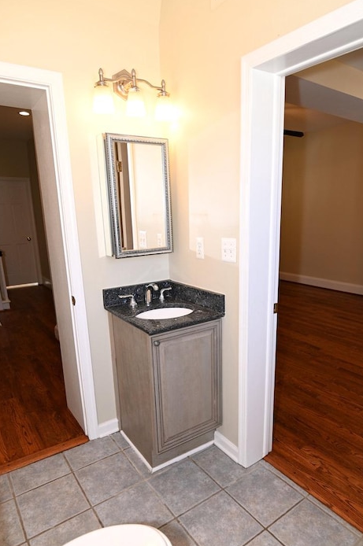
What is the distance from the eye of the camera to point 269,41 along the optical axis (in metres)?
1.48

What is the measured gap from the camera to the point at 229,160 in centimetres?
177

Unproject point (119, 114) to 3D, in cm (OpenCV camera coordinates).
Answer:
(-36, -93, 211)

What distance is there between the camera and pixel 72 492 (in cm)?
180

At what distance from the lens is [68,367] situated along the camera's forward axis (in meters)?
2.41

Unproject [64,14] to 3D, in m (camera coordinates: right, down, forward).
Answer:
(-0.60, -1.34, 1.90)

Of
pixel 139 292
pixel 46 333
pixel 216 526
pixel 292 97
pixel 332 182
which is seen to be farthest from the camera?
pixel 332 182

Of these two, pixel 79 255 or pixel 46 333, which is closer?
pixel 79 255

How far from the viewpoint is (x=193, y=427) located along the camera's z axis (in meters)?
1.96

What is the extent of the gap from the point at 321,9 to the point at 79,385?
2.25 m

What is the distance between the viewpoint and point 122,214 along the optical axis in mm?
2130

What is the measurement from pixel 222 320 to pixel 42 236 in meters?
5.80

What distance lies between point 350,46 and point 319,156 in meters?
5.06

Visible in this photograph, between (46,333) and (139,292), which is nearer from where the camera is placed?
(139,292)

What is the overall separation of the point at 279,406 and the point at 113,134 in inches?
85.9

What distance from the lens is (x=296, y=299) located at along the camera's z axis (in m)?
5.44

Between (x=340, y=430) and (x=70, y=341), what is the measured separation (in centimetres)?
188

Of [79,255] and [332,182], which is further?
[332,182]

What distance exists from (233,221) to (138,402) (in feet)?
3.79

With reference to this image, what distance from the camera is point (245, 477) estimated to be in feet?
6.05

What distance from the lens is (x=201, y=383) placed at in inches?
76.5

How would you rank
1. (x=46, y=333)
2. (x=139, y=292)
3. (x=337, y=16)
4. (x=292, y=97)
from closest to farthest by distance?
(x=337, y=16) < (x=139, y=292) < (x=292, y=97) < (x=46, y=333)

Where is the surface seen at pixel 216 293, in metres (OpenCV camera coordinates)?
(0.20, 0.12, 1.98)
